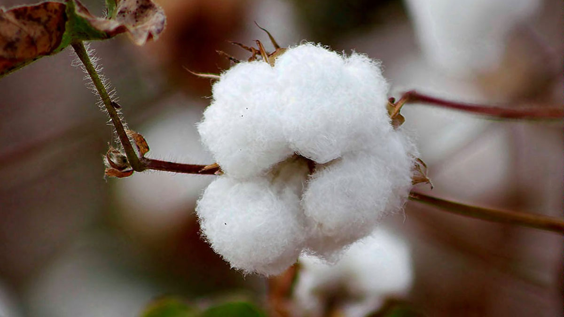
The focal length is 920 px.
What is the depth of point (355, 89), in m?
0.25
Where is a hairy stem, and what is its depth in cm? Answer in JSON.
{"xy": [109, 106], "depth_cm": 24.9}
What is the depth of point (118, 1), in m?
0.26
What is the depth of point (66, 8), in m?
0.25
